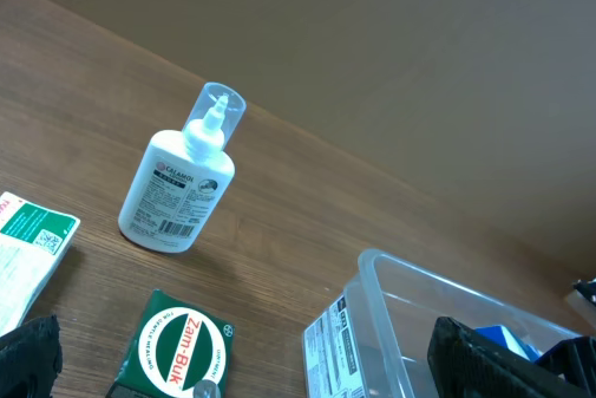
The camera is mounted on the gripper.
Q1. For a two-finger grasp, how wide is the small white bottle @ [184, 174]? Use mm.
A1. 60

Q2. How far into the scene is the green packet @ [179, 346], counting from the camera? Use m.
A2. 0.232

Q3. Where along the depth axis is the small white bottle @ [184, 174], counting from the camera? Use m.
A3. 0.259

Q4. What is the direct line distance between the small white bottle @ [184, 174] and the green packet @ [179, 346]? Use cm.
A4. 11.0

